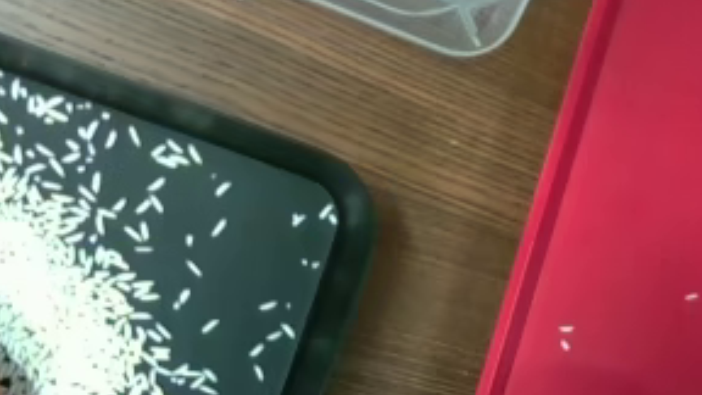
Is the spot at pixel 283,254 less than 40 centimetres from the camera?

yes

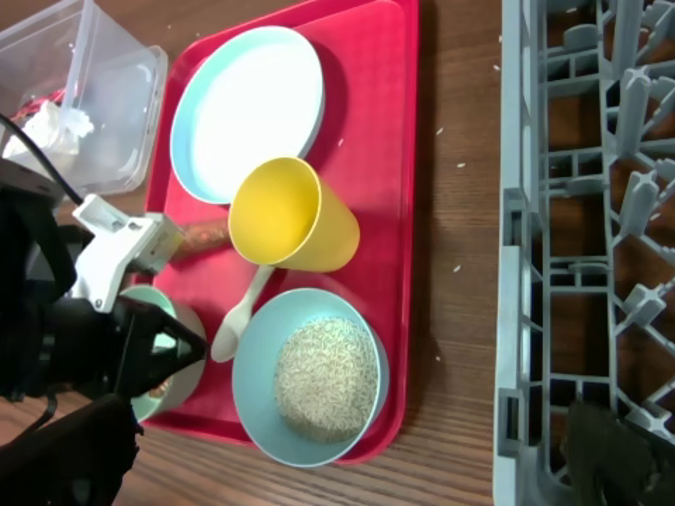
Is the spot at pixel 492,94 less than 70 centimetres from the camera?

yes

